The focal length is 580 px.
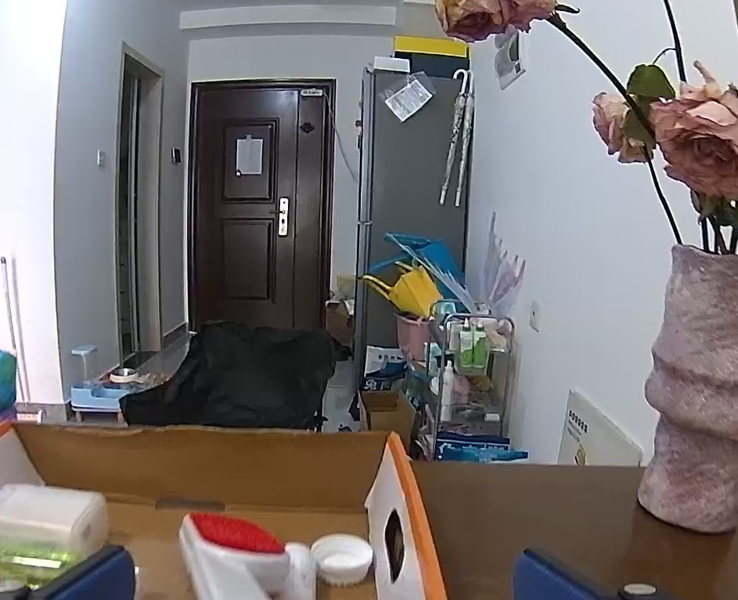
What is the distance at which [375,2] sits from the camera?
4.06 m

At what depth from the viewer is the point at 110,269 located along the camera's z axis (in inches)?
126.34

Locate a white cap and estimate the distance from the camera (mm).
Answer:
(343, 558), 353 mm

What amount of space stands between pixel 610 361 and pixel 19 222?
254.1 centimetres

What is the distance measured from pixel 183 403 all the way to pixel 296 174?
3.25 meters

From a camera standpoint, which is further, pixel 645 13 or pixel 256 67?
pixel 256 67

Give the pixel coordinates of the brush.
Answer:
(239, 586)

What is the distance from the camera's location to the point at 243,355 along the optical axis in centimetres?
171.4

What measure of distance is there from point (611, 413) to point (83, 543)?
115.7 centimetres

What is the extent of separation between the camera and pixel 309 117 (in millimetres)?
4531

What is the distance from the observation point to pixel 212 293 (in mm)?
4682

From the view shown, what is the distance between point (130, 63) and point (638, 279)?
335.6cm

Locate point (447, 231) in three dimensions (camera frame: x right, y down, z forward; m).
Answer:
(0.403, -0.360, 2.992)

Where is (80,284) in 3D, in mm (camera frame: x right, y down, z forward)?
(-1482, -128, 2768)

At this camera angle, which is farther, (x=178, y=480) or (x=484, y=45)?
(x=484, y=45)

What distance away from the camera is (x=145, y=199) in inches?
150.24

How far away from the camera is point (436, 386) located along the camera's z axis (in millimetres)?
2112

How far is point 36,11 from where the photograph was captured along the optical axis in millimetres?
2274

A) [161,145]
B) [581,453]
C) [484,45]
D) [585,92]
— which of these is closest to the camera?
[581,453]
